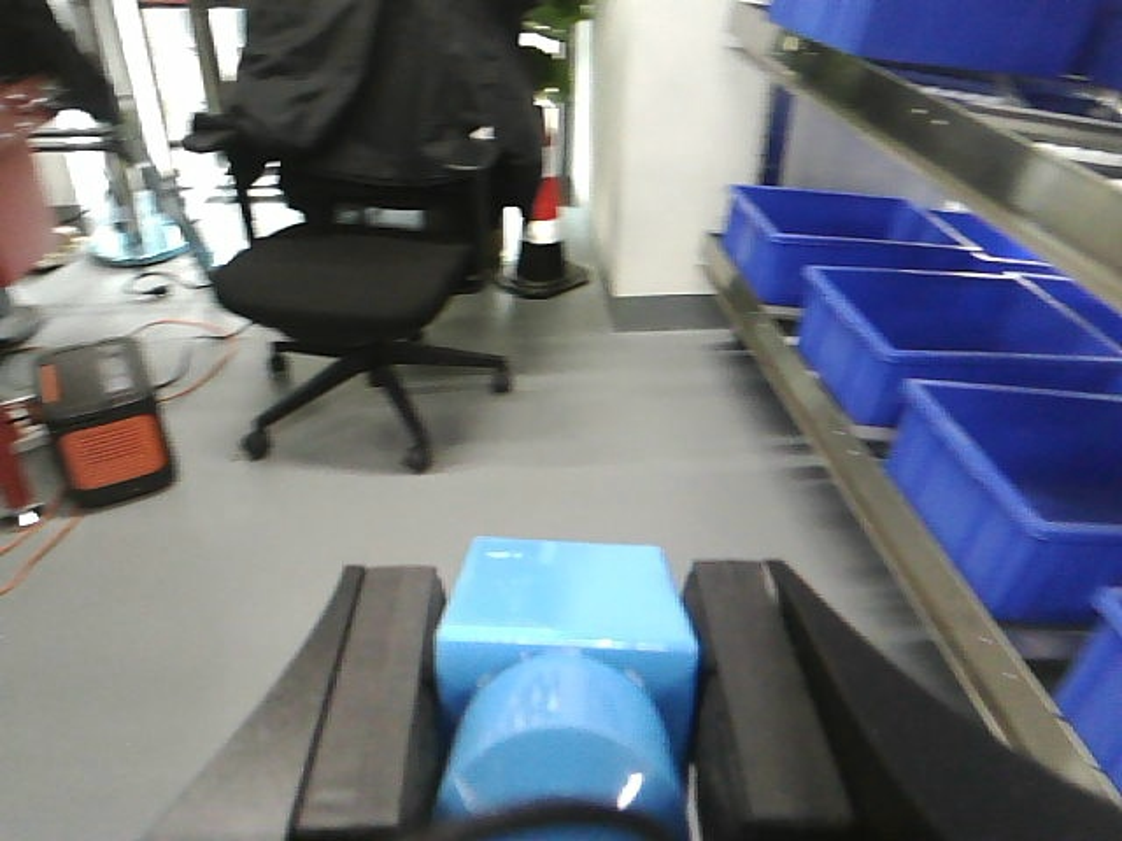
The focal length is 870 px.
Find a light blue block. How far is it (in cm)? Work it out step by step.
Location: (528, 596)
Edges: (445, 616), (697, 659)
Apparent size = √((697 - 445)² + (659 - 616)²) = 256 px
Physical size ≈ 3.0 cm
Depth = focal length × physical size / apparent size = 870 × 3.0 / 256 = 10.2 cm
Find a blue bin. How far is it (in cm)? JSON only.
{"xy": [987, 465], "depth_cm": 113.6}
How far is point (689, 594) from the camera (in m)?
0.111
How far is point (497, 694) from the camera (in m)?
0.096
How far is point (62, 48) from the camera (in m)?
1.850
